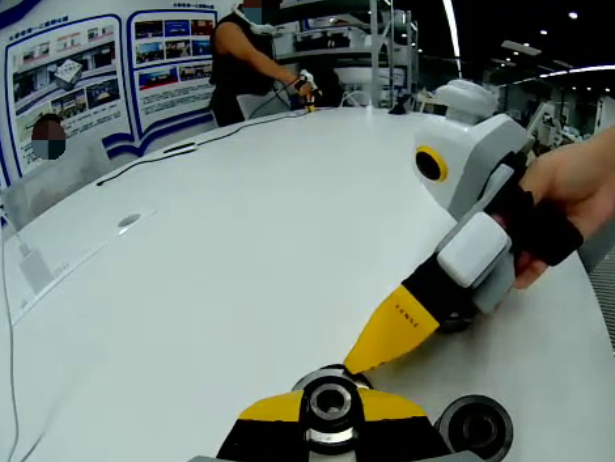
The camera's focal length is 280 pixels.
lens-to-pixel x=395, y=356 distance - 12 cm
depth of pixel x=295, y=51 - 224 cm
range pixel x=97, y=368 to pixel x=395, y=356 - 21 cm
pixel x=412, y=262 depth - 23 cm
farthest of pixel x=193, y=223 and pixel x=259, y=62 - Pixel x=259, y=62
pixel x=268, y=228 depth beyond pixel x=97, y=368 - 15 cm
